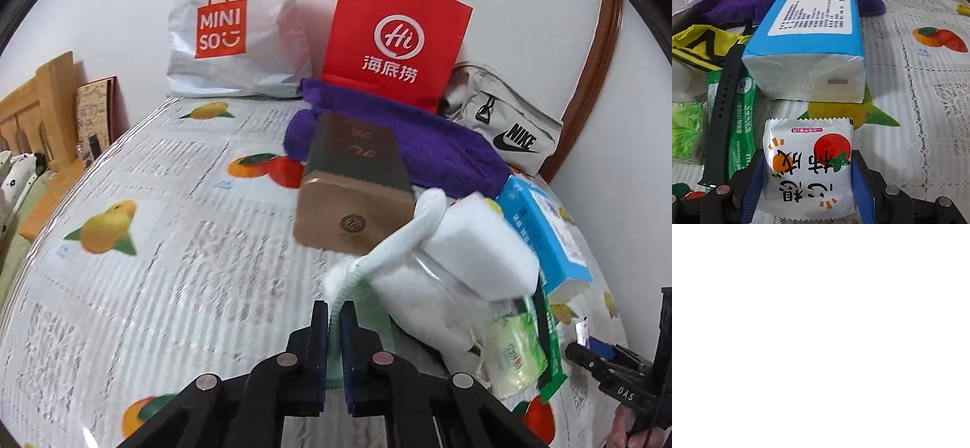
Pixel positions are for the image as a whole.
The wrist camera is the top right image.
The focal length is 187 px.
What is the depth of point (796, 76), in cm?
14.0
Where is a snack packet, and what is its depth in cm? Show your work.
Position in the image: (808, 167)
Edge pixels: (766, 169), (851, 169)
Size in the image = 851 - 766 = 85 px
Actual size ~ 4.9 cm
Depth = focal length * actual size / size in the image = 187 * 4.9 / 85 = 10.8 cm
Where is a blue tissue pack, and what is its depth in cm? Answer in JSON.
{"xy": [813, 45], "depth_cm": 12.2}
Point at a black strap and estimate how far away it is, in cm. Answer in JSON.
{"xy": [722, 112], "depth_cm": 14.5}
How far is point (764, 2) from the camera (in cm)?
24.1
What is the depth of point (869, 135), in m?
0.137
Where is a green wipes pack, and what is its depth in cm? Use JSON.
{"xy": [673, 130], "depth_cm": 13.0}
